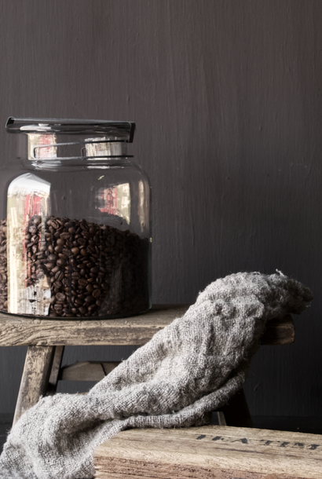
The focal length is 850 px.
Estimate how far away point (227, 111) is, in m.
1.162
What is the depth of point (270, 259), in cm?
118.0
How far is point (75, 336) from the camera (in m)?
0.902
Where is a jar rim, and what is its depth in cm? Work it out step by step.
Pixel: (73, 127)
Opposite edges: (5, 124), (133, 130)
Size in the image = sqrt((133 - 5)^2 + (130 - 124)^2) = 128 px
Physical size ≈ 14.0 cm
Depth = focal length * physical size / size in the image = 850 * 14.0 / 128 = 93.0 cm
